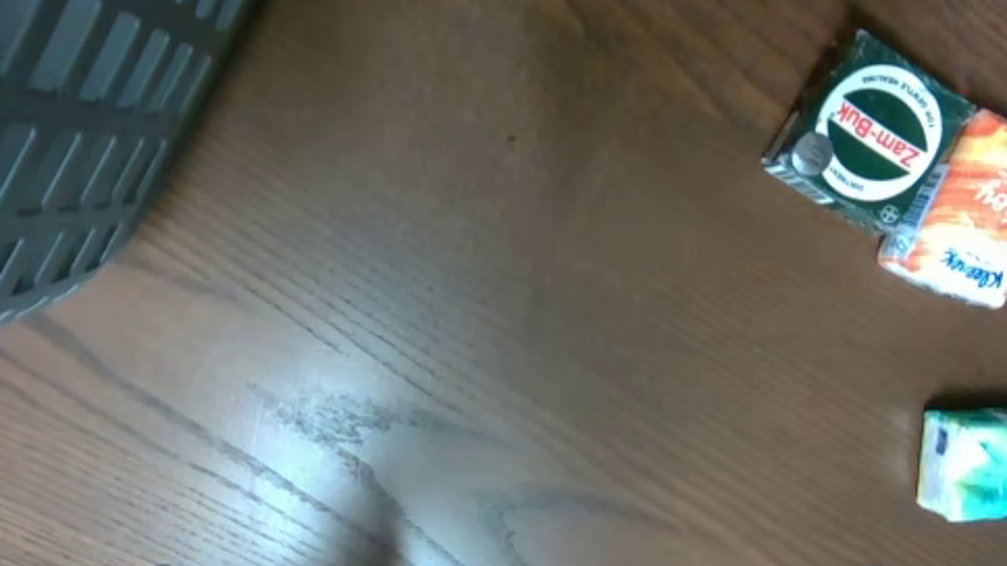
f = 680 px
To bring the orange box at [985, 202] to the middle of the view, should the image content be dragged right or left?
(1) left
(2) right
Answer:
(1)
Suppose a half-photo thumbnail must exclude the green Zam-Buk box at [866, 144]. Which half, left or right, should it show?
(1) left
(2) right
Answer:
(1)
